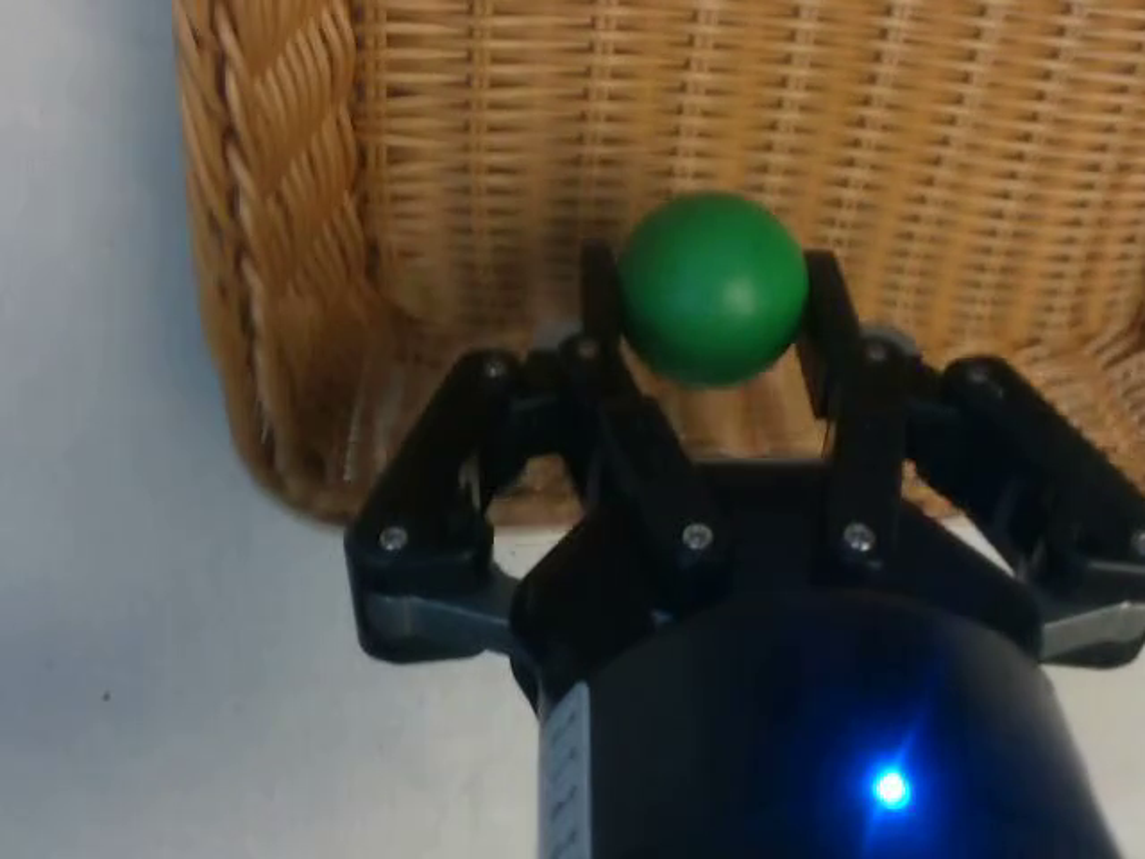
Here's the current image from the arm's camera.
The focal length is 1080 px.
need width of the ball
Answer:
Somewhere near 3.5 cm.
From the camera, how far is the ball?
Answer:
It's 19.6 cm away.
